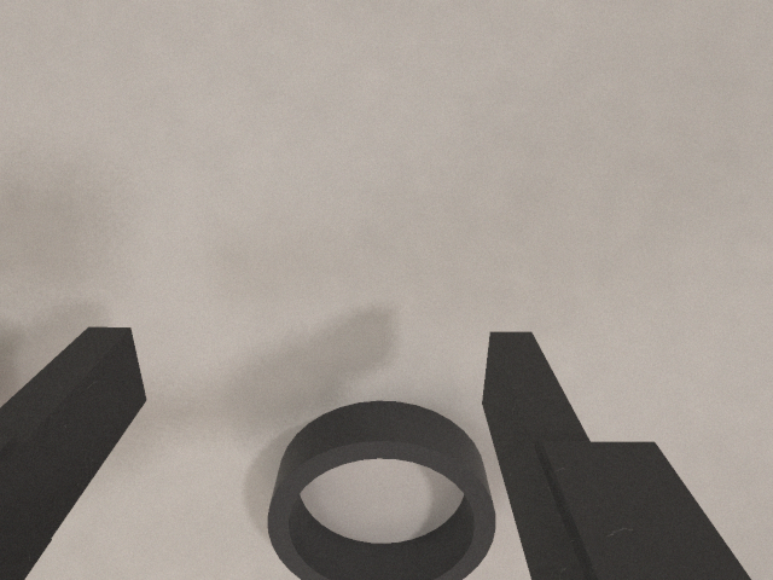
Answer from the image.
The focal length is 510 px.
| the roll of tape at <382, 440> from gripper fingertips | 2.4 in |
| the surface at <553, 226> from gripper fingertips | 3.8 in |
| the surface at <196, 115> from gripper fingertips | 3.5 in |
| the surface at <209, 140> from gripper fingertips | 3.2 in |
